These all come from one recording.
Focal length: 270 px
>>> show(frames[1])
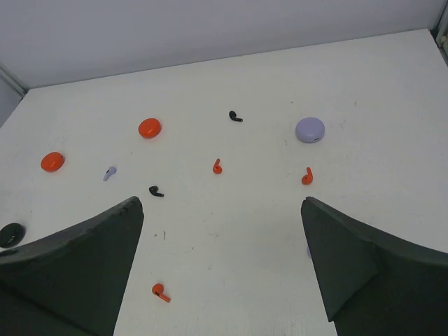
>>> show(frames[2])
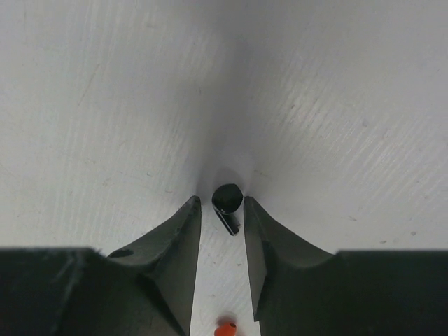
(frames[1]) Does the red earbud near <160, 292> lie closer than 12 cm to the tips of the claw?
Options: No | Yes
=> No
